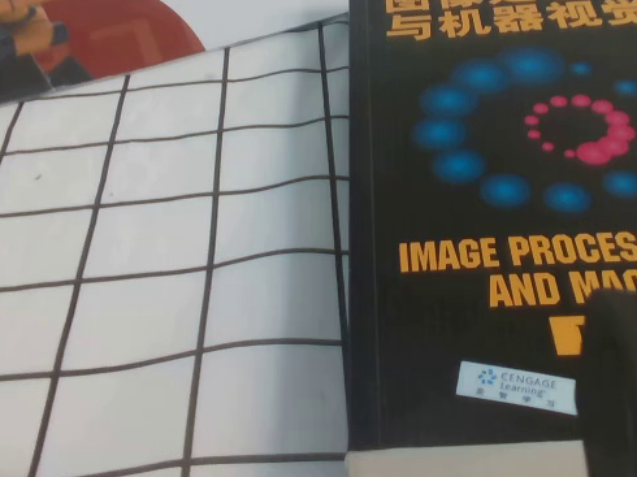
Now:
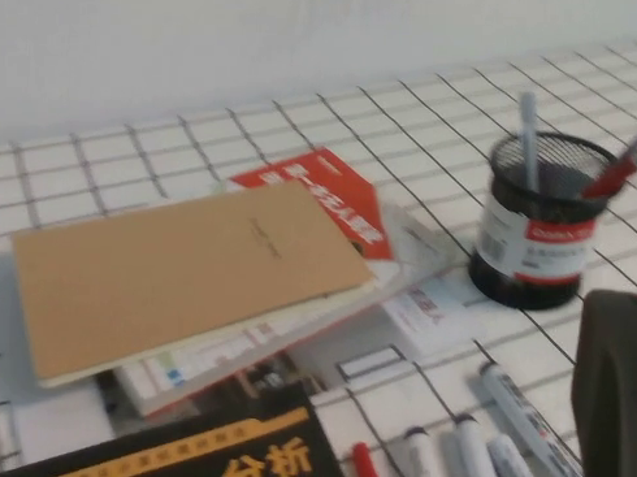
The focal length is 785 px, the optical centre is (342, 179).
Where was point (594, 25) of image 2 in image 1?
out of view
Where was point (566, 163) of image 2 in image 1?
out of view
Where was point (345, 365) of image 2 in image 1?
out of view
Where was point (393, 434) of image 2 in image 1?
out of view
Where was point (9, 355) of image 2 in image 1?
out of view
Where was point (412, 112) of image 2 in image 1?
out of view
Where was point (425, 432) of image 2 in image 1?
out of view
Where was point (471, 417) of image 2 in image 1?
out of view
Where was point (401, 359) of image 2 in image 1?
out of view
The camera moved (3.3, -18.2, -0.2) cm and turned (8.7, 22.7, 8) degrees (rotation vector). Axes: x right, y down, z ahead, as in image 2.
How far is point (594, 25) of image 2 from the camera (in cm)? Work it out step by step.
Same point in image 1: out of view, so can't triangulate
Depth by eye ≈ 88.9 cm
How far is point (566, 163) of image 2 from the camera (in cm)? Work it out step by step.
Same point in image 1: out of view, so can't triangulate
Depth by eye ≈ 52.3 cm
